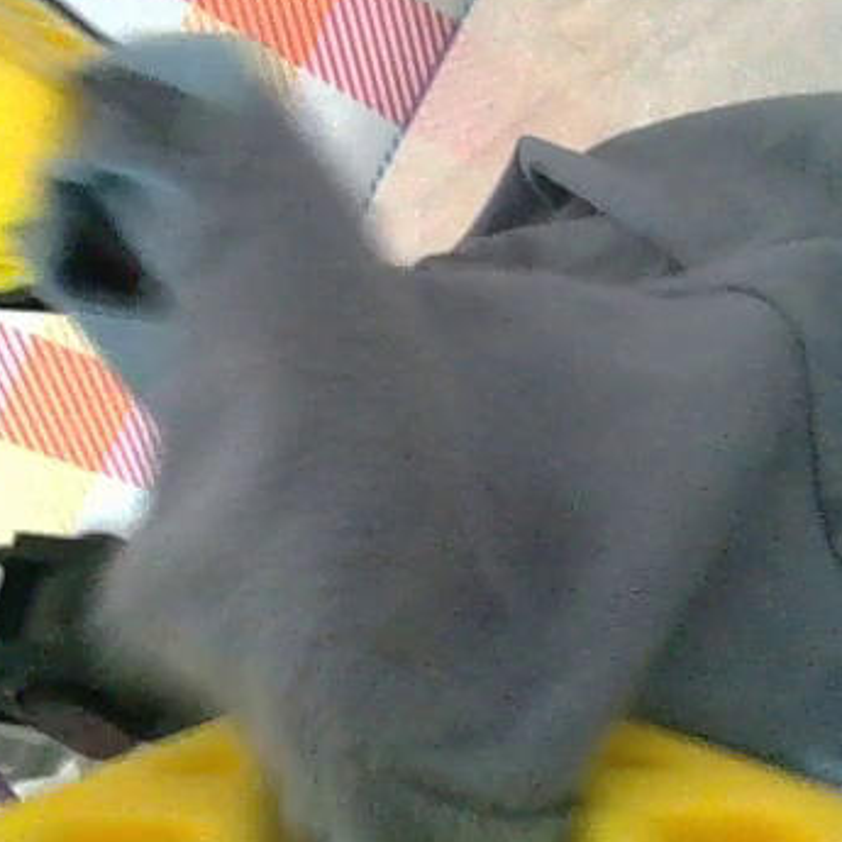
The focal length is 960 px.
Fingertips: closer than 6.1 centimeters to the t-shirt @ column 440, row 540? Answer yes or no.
yes
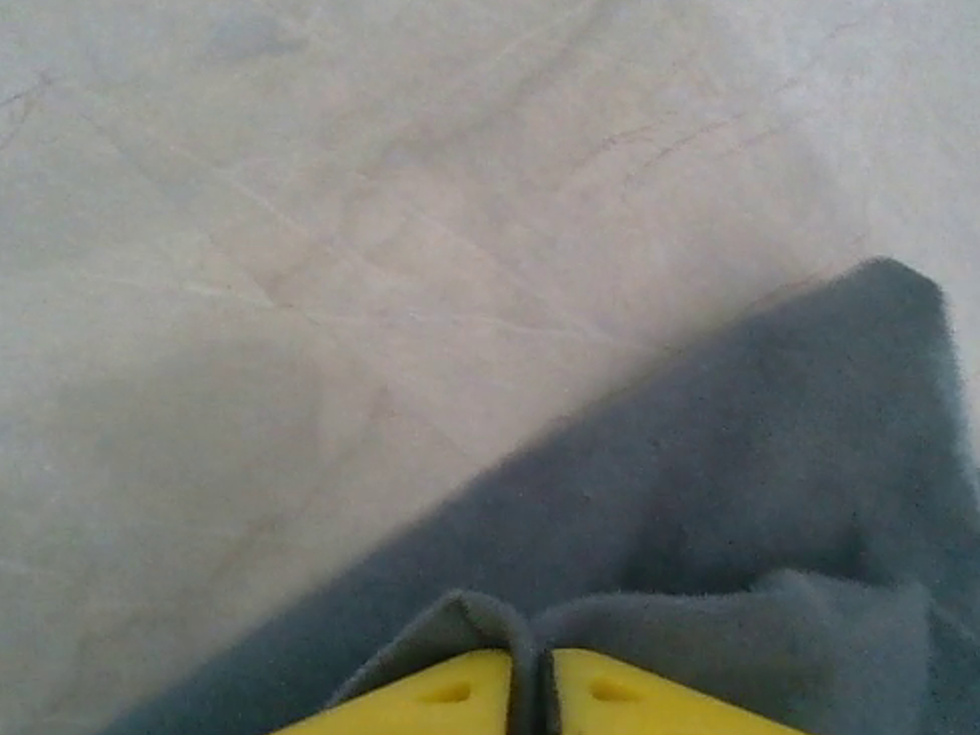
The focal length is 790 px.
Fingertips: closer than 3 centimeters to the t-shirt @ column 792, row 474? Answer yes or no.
no
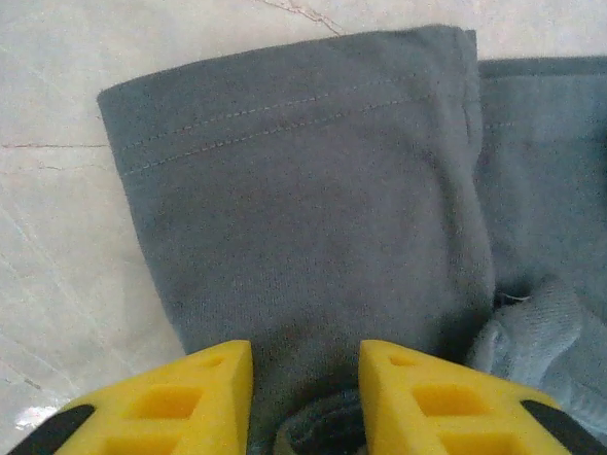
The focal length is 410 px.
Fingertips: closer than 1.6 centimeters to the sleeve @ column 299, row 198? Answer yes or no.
no
